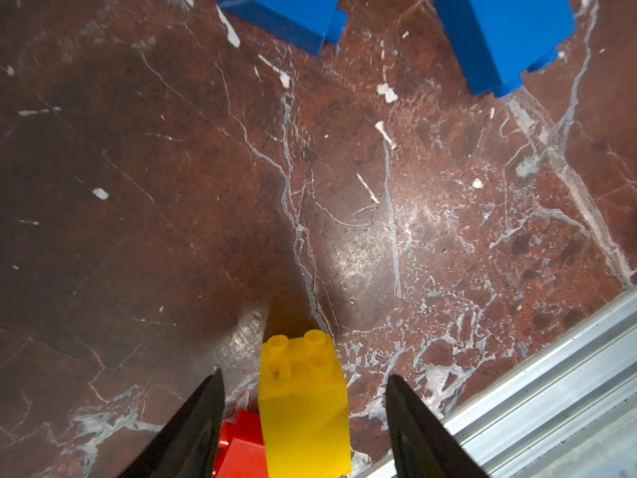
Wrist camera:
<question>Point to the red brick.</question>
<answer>242,449</answer>
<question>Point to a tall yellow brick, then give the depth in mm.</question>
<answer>303,405, 96 mm</answer>
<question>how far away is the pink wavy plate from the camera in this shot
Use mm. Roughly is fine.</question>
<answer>The camera can't see the pink wavy plate from here.</answer>
